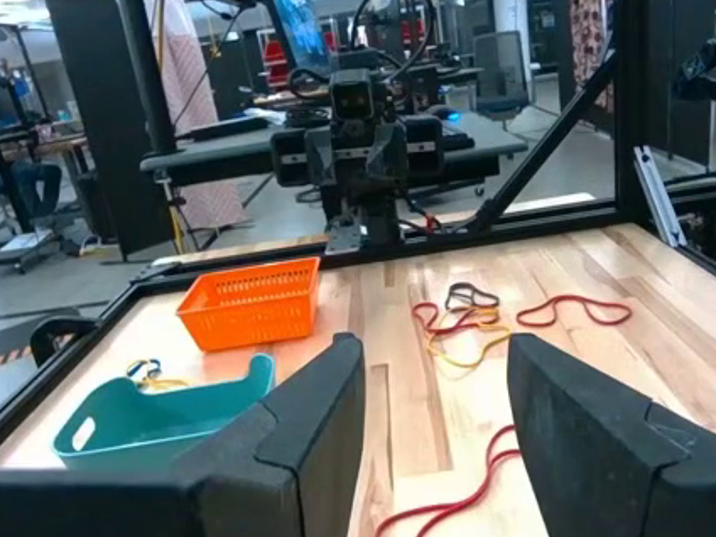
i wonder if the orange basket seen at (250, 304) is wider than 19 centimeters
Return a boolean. false
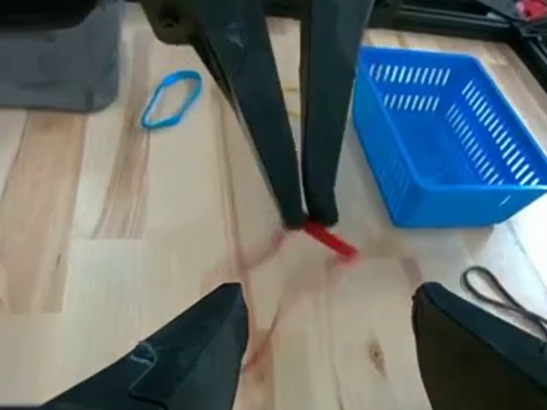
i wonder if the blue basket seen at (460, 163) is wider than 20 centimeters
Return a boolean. false
